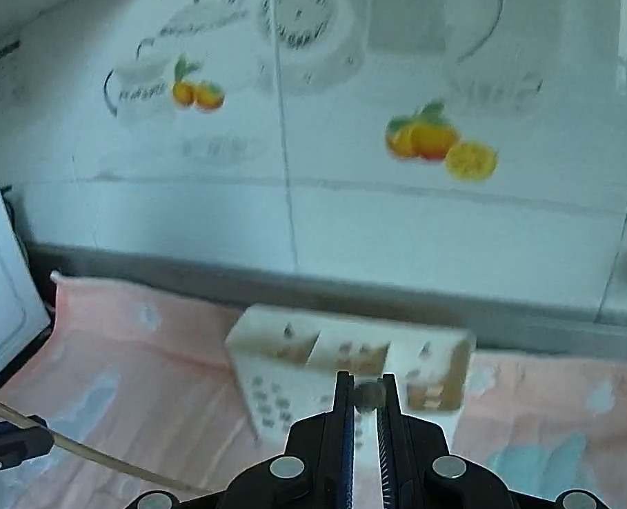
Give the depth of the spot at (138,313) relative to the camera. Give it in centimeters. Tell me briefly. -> Around 54.8 cm.
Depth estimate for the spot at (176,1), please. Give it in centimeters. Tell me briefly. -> Maybe 36.0 cm.
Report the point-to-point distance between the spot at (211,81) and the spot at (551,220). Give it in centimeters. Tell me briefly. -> Around 35.2 cm.
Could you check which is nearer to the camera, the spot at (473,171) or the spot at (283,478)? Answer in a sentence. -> The spot at (283,478) is closer to the camera.
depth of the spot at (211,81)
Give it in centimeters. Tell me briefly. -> Somewhere near 39.3 cm.
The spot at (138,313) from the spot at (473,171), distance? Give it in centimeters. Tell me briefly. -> Roughly 45.6 cm.
